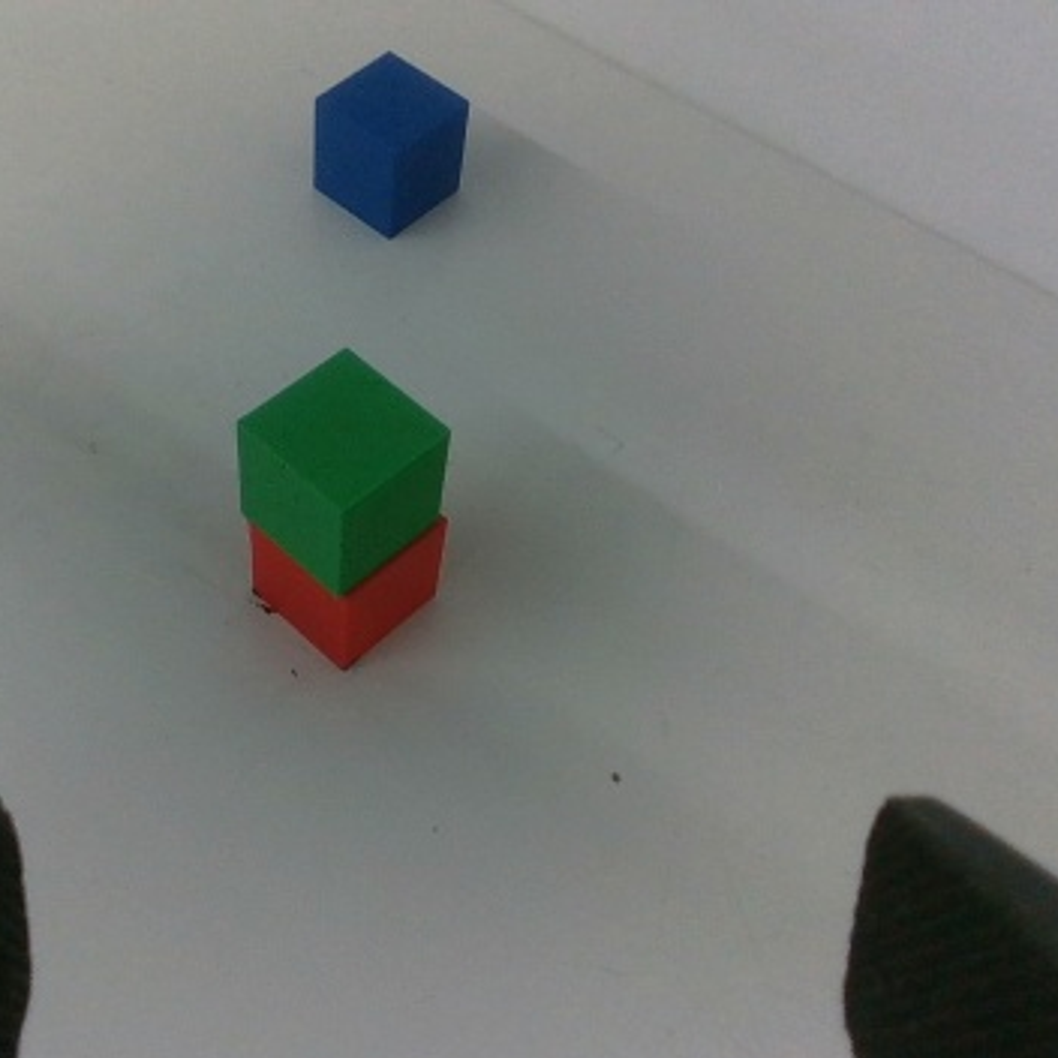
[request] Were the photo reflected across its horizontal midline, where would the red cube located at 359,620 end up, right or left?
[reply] Left
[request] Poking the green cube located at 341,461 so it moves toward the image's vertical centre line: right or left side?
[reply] Left
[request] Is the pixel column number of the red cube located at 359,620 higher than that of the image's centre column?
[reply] No
